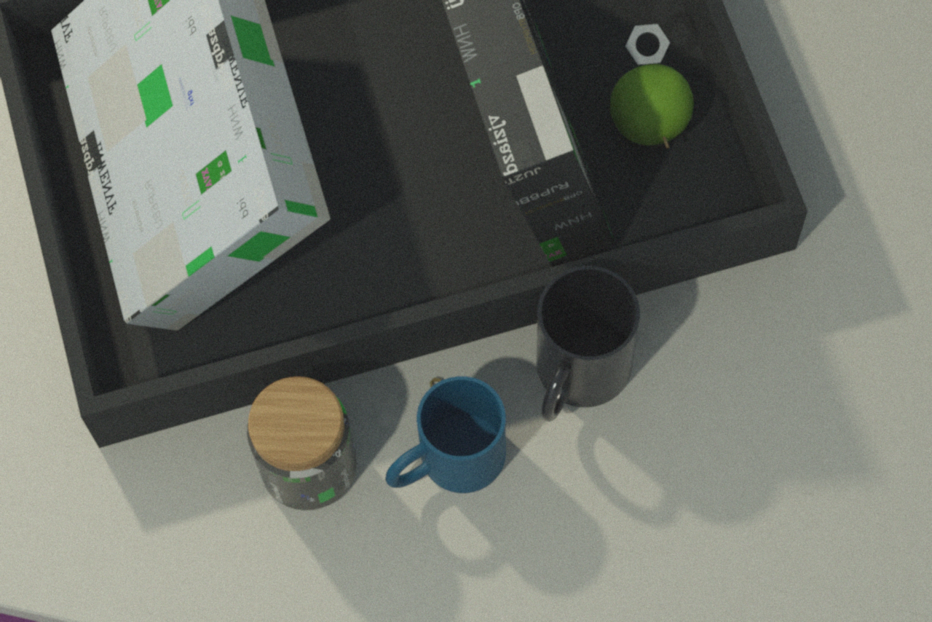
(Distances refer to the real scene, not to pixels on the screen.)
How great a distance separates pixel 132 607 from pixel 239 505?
0.115 metres

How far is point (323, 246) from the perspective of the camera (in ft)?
5.538

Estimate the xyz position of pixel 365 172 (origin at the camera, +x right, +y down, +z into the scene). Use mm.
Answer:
(-86, -118, 1714)

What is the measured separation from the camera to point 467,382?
61.32 inches

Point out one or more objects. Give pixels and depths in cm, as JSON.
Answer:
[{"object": "mug", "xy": [585, 328], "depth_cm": 165.3}, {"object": "jar", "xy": [301, 443], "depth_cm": 150.8}]

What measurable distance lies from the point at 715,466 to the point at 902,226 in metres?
0.269

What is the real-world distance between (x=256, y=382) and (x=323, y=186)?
20.4 centimetres

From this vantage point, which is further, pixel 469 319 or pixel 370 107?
pixel 370 107

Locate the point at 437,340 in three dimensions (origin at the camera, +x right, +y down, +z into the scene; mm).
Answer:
(-23, 24, 1630)

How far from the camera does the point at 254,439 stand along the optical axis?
151.1cm

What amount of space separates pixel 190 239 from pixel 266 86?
0.443 ft

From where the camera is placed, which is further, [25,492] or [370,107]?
[370,107]

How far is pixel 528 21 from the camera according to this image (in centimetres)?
158.4

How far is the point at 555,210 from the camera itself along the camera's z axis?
61.89 inches

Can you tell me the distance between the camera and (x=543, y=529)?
5.221 ft

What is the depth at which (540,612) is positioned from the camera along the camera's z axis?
5.135ft

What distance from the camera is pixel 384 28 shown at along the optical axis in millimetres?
1769
